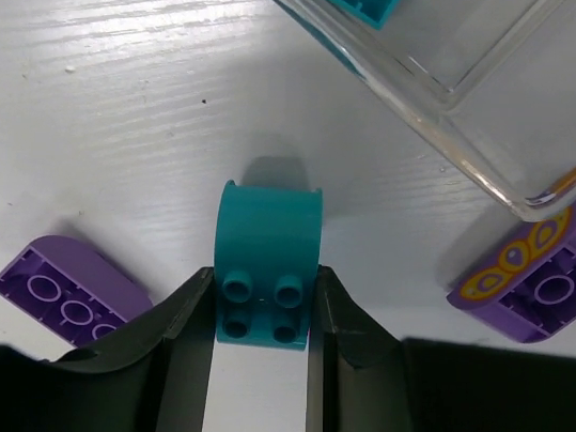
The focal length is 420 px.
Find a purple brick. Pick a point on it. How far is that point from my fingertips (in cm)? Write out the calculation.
Where the fingertips would meet: at (251, 278), depth: about 14.9 cm
Purple brick: at (60, 280), depth: about 16.3 cm
Forward = object depth - fingertip depth = 16.3 - 14.9 = 1.4 cm
Right of the fingertips: about -7.5 cm
Down from the fingertips: about 0.2 cm
Straight-line distance = sqrt(forward^2 + right^2 + down^2) = sqrt(1.4^2 + (-7.5)^2 + 0.2^2) = 7.6 cm
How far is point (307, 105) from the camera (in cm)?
14.2
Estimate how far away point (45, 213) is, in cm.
17.1
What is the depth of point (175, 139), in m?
0.151
